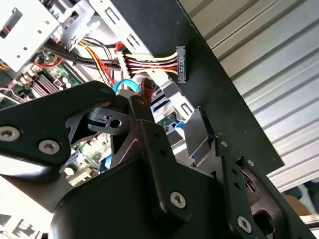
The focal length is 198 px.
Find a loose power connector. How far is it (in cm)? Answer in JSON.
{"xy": [180, 61], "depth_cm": 13.1}
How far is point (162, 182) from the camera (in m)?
0.07
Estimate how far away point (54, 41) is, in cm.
23.8
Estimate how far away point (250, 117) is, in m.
0.16
